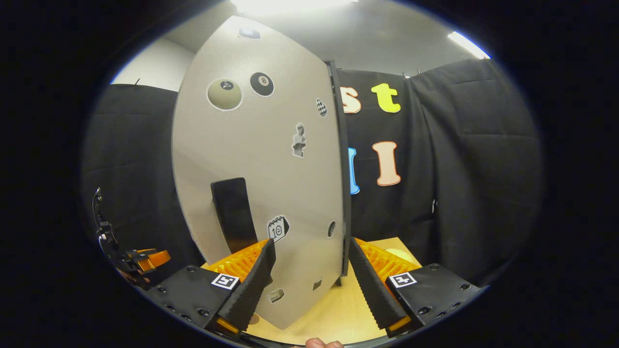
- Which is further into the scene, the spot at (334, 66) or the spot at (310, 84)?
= spot at (334, 66)
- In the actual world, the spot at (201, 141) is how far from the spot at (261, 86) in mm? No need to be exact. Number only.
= 124
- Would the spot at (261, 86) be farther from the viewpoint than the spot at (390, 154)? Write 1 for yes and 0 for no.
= 0
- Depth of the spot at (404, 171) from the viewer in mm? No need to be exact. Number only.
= 876
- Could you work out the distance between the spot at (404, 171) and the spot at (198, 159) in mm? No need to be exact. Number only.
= 1048
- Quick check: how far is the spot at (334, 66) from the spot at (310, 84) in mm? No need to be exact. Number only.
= 190
